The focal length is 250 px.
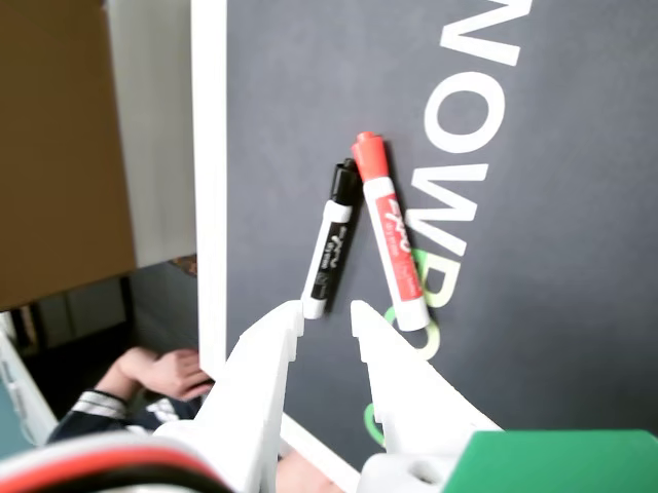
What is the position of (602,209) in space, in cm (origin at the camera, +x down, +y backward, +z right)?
(-1.8, -12.0, 13.6)

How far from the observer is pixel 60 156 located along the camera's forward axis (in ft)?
1.091

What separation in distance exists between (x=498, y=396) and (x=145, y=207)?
0.514 meters

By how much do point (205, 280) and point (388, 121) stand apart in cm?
36.1

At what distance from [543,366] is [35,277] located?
56.1 centimetres

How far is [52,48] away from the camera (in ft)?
0.979

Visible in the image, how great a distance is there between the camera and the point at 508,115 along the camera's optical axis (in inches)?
5.30

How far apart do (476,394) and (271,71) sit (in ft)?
1.015

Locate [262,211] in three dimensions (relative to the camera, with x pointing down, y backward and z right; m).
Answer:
(-0.039, -0.283, -0.066)

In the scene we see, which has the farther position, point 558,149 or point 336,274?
point 336,274

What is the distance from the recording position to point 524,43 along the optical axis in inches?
4.88

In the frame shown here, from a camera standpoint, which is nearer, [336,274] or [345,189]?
[345,189]

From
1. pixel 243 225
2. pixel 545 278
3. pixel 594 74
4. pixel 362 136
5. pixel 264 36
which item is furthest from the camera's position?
pixel 243 225

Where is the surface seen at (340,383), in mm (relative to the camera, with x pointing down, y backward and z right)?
(144, -266, 20)

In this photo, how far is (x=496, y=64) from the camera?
133mm

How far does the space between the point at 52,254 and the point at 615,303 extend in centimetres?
57.2

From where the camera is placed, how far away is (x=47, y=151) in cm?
32.2

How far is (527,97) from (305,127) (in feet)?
0.501

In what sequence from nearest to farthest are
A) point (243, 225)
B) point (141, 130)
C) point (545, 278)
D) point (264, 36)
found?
1. point (545, 278)
2. point (264, 36)
3. point (243, 225)
4. point (141, 130)

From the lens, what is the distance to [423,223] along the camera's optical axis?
0.576 ft

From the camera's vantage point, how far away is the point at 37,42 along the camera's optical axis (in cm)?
28.6

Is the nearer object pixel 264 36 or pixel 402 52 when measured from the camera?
pixel 402 52

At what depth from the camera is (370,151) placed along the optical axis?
0.172 metres
